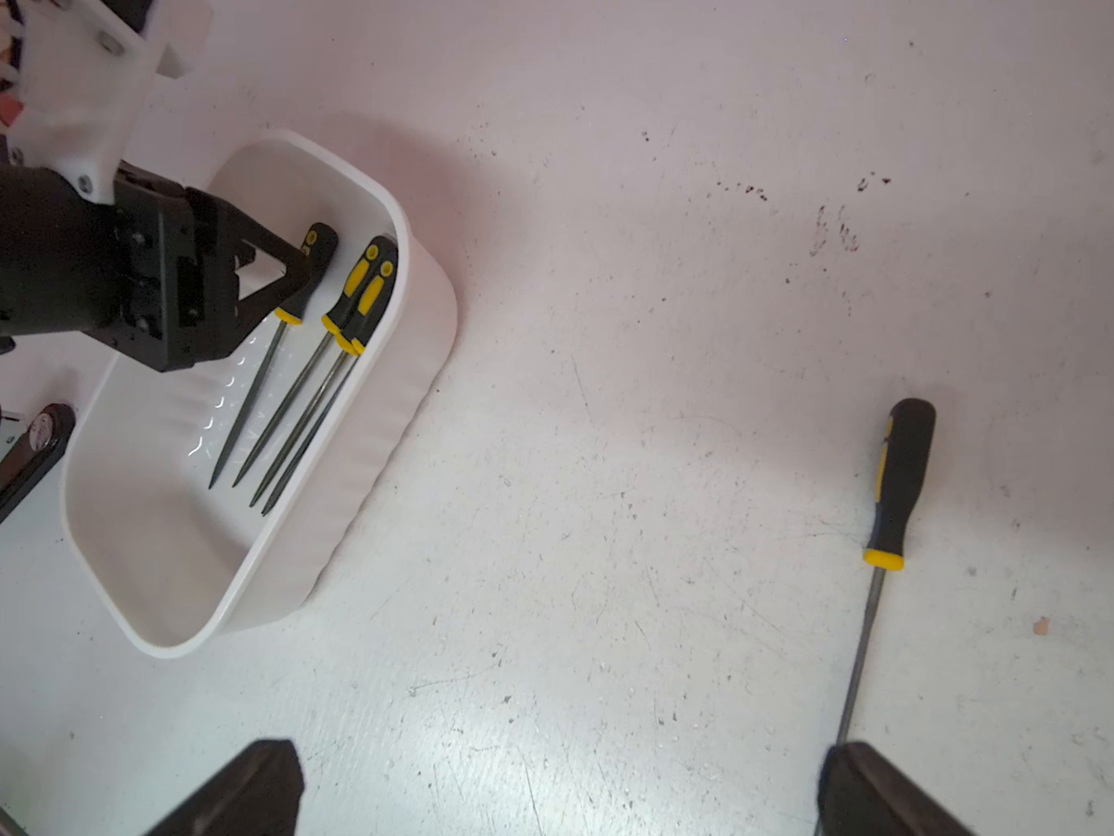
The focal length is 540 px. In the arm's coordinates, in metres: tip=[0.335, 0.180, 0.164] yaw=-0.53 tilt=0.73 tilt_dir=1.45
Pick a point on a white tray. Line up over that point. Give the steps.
White tray: at (195, 566)
Where the gripper would land: (693, 660)
Gap right in the picture ≈ -0.302 m
Gap up in the picture ≈ 0.037 m
Picture right, in the arm's axes = (cos(yaw), sin(yaw)) = (cos(-0.53), sin(-0.53)) = (0.863, -0.506)
Picture up, in the arm's axes = (-sin(yaw), cos(yaw)) = (0.506, 0.863)
Move = gap right × picture right + gap up × picture up = -0.302 × (0.863, -0.506) + 0.037 × (0.506, 0.863) = (-0.242, 0.185) m
New position = tip + move = (0.335, 0.180) + (-0.242, 0.185) = (0.093, 0.365) m
Distance to move = √((-0.242)² + 0.185²) = 0.305 m
Already lined up (within 0.02 m)? 0.305 ≥ 0.02, so no
